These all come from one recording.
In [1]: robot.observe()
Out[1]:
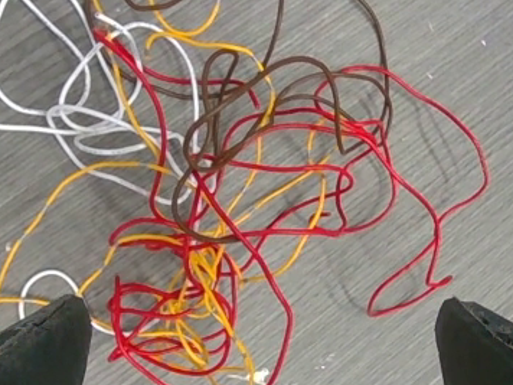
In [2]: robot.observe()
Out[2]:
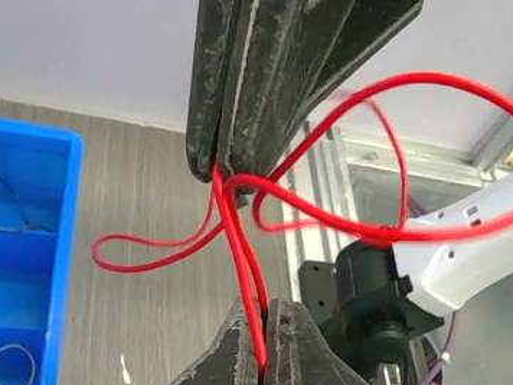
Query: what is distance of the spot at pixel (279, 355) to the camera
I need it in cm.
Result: 10 cm
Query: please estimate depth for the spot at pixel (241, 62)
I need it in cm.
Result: 12 cm
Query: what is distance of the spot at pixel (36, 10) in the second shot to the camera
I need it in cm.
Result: 63 cm
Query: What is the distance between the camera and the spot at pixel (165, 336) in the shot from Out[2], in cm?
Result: 53 cm
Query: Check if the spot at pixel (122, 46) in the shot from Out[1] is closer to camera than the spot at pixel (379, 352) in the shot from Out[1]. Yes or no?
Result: yes
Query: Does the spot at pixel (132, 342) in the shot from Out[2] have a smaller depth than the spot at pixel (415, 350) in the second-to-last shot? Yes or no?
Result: no
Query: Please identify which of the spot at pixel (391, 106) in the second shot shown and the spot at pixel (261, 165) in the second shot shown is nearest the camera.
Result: the spot at pixel (261, 165) in the second shot shown
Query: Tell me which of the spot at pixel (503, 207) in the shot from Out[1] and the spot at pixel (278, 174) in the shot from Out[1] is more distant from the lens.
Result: the spot at pixel (503, 207) in the shot from Out[1]
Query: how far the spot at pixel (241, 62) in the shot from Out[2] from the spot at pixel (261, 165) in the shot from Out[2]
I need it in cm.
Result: 2 cm
